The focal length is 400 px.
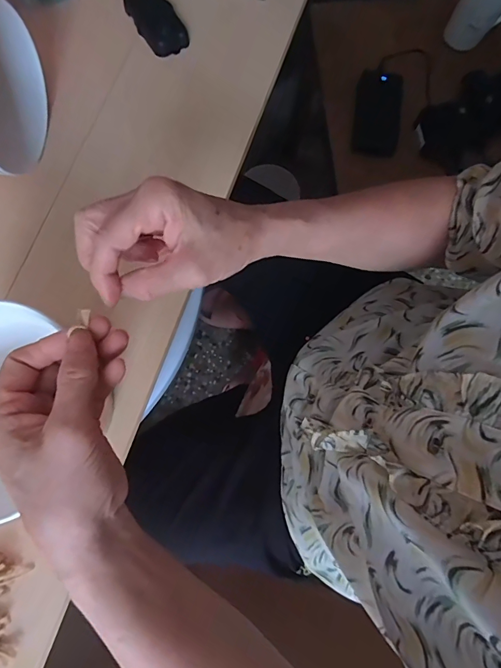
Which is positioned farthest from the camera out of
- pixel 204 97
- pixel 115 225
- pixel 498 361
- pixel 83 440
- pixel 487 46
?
pixel 487 46

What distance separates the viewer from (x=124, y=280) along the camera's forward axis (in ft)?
0.864

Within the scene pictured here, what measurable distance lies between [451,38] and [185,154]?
0.627 meters

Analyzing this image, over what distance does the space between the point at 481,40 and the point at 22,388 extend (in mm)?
982

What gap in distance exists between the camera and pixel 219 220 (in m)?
0.256

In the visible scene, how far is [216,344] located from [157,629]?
2.862 ft

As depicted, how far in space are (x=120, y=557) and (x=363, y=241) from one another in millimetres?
290

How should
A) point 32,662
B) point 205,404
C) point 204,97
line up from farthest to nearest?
point 205,404 > point 204,97 > point 32,662

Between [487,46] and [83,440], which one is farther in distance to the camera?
[487,46]

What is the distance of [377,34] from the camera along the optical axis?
818mm

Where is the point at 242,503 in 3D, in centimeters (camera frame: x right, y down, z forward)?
(-1.4, 21.1, 50.7)

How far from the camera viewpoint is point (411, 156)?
0.738m

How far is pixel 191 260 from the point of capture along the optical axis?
0.809 ft

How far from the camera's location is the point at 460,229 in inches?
13.75

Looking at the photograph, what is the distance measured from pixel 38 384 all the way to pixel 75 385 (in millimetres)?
45

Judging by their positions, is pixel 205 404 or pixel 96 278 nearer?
pixel 96 278

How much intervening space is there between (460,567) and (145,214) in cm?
26.0

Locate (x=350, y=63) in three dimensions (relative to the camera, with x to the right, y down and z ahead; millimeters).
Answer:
(217, -602, 879)

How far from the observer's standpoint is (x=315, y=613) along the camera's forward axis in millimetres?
451

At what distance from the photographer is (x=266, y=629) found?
41.2 cm

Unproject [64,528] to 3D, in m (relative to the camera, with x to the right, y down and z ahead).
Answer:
(-0.099, 0.103, 0.206)

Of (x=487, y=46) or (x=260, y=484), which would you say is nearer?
(x=260, y=484)

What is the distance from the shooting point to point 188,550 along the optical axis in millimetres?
482
